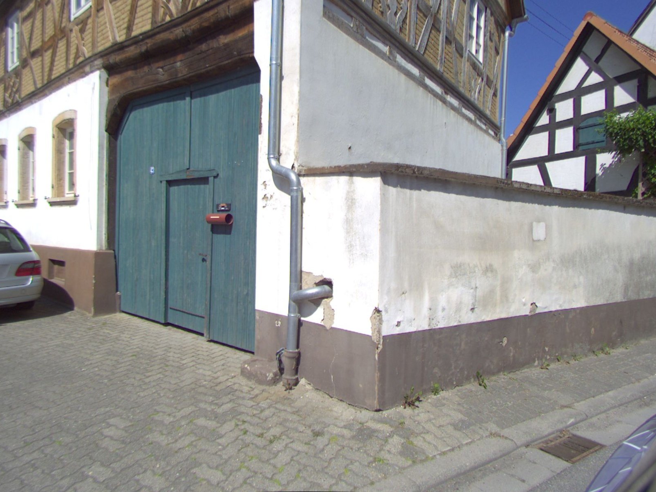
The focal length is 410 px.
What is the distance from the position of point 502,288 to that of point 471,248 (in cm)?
59

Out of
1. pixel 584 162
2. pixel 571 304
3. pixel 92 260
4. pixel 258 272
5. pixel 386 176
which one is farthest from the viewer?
pixel 584 162

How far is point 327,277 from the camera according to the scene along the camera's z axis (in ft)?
12.4

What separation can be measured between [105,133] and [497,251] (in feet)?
19.9

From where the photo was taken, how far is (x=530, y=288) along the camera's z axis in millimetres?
4469

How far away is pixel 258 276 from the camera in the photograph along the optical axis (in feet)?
13.8

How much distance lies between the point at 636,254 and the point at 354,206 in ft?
15.3

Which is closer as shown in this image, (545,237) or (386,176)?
(386,176)

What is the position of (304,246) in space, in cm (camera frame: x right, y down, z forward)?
(-22, 0, 381)

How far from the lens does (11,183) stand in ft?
29.8

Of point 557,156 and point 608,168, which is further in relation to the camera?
point 557,156

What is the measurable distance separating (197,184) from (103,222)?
223 centimetres

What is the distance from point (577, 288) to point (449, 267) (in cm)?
223

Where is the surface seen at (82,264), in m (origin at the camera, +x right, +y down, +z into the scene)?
(-4.09, 0.30, 6.58)

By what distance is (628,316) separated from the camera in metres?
5.68

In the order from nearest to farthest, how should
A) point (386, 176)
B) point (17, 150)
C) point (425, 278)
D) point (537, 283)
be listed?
1. point (386, 176)
2. point (425, 278)
3. point (537, 283)
4. point (17, 150)

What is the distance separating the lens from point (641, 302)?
19.4 feet

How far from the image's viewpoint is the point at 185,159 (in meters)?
5.49

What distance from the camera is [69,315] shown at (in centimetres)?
616

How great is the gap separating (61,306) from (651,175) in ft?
37.2

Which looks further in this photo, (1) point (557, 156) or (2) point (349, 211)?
(1) point (557, 156)

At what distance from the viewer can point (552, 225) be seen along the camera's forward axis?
4686mm

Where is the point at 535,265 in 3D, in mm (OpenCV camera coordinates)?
(2228, 196, 4495)
